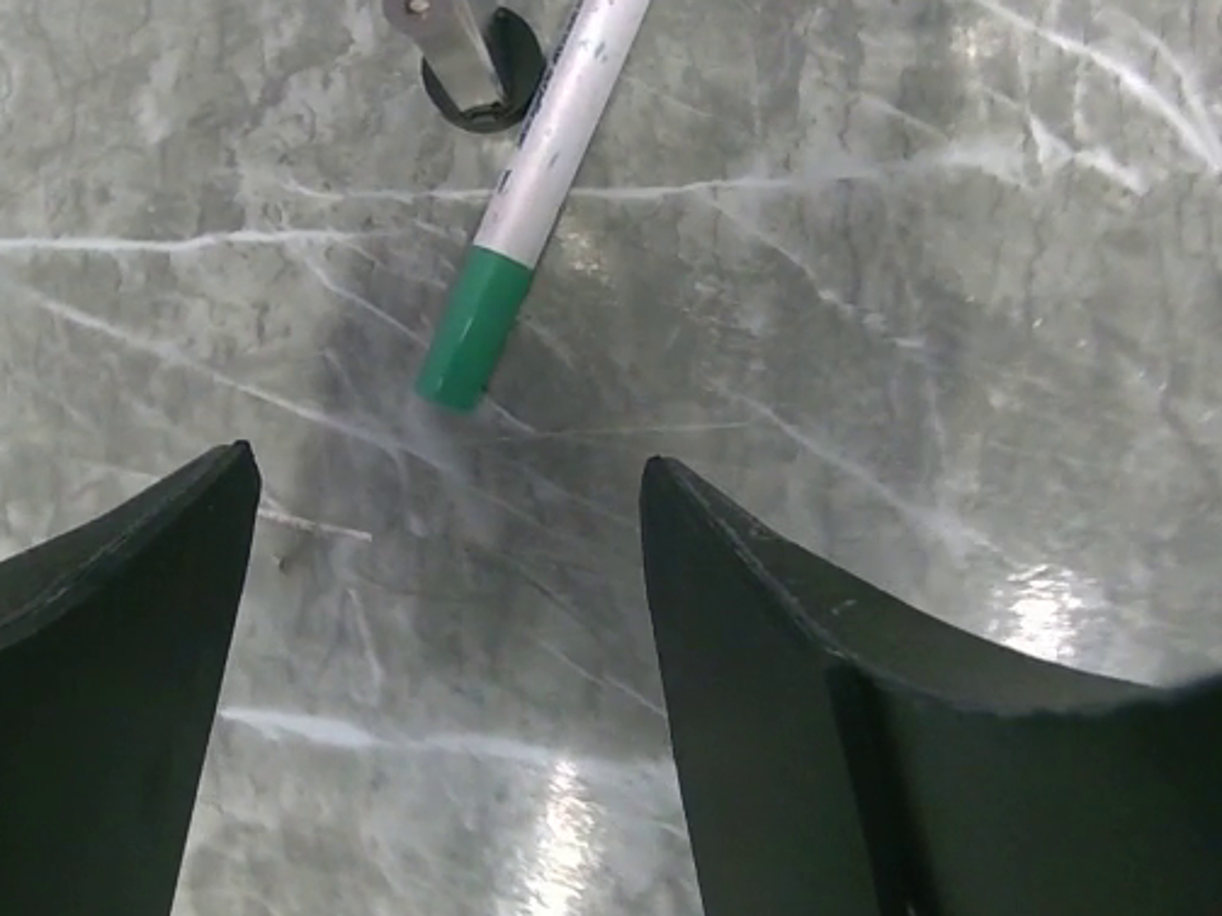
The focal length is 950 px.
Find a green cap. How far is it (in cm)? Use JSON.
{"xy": [491, 285], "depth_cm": 17.6}
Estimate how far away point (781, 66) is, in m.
0.177
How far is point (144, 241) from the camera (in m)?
0.200
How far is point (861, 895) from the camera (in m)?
0.070
